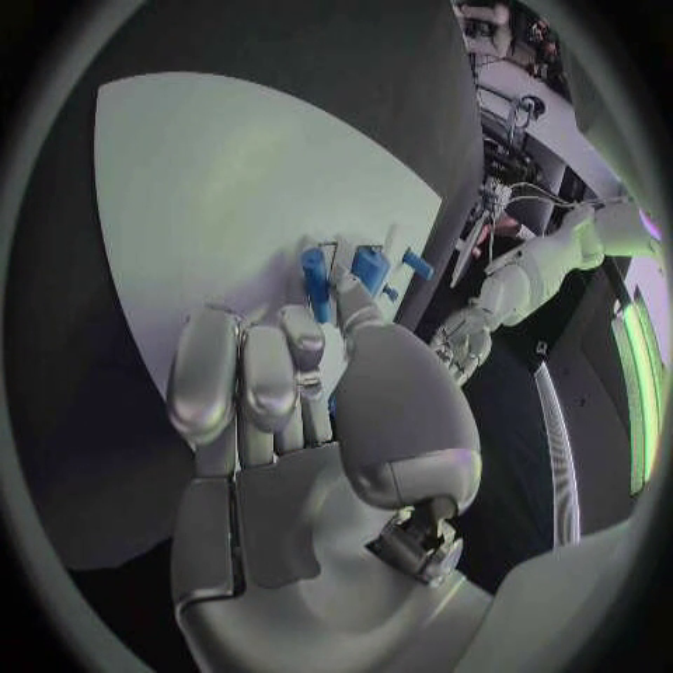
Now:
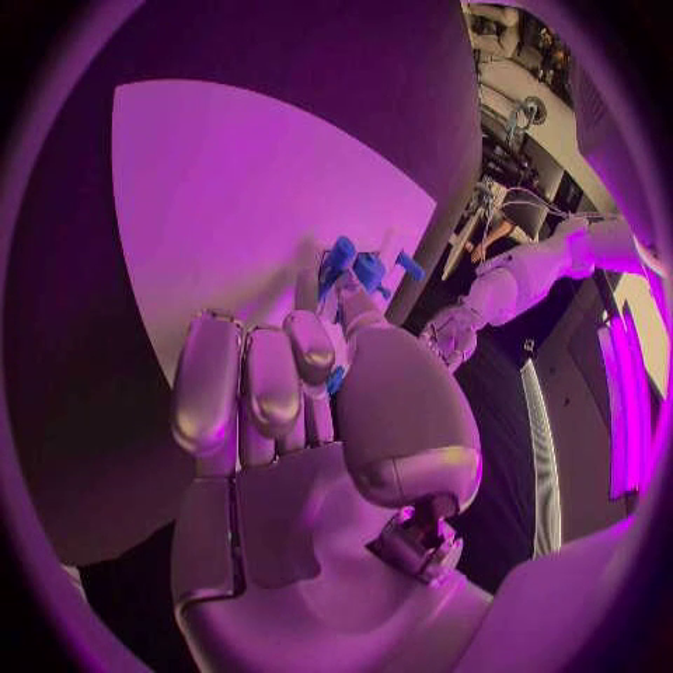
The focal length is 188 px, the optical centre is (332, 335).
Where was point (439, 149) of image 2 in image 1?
[441, 143]
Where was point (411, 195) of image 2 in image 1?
[415, 191]
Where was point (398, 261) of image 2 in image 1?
[405, 260]
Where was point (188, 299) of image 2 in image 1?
[176, 297]
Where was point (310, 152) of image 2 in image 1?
[302, 141]
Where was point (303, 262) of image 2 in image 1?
[301, 260]
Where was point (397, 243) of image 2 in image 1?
[403, 240]
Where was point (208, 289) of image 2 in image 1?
[197, 287]
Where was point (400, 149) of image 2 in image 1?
[399, 140]
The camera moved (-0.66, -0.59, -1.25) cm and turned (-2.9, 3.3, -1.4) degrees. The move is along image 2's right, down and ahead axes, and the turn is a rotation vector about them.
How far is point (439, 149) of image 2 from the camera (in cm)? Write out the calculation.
Same point in image 1: (441, 143)
Lens distortion: too large to triangulate
Depth ~ 18.7 cm
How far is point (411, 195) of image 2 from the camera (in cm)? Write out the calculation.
Same point in image 1: (415, 191)
Lens distortion: too large to triangulate
Depth ~ 20.2 cm
